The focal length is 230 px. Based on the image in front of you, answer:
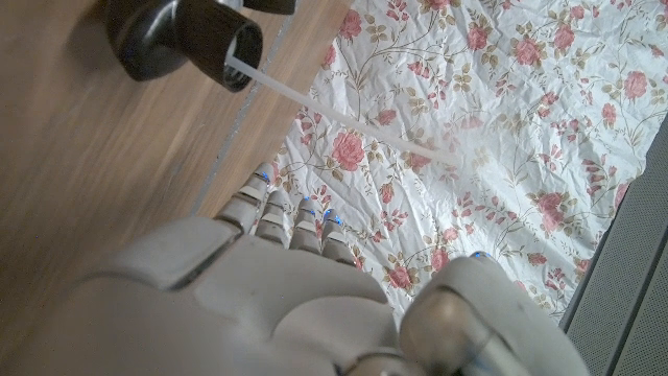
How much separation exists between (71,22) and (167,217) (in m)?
0.163

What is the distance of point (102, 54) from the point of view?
10.8 centimetres

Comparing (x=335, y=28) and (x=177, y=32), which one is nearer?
(x=177, y=32)

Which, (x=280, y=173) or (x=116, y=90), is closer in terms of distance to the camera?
(x=116, y=90)

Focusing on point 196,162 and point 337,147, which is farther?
point 337,147

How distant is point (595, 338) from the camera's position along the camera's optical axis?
1.134 metres

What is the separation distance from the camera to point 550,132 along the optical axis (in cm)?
56.4

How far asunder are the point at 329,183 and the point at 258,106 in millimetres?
268

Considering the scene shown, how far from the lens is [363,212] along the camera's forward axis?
55.1 cm

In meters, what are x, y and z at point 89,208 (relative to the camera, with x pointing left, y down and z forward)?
(0.147, 0.007, 0.138)

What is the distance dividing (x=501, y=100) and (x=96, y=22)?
691 millimetres

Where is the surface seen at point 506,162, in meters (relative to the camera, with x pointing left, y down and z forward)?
(-0.419, -0.078, 0.578)

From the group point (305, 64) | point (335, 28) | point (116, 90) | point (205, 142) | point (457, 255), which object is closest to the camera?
point (116, 90)

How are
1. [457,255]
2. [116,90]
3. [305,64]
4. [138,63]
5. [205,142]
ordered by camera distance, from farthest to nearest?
[457,255] > [305,64] > [205,142] > [116,90] > [138,63]

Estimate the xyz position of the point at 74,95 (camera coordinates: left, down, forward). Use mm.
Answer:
(118, -42, 105)

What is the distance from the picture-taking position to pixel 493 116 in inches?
22.22

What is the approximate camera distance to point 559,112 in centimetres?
55.9

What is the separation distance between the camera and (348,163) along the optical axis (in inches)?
21.48

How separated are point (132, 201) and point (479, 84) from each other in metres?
0.671

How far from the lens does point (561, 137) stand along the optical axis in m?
0.566

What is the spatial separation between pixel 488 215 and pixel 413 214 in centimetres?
19.5

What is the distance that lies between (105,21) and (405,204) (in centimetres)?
53.6

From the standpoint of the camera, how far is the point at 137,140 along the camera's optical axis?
148 millimetres
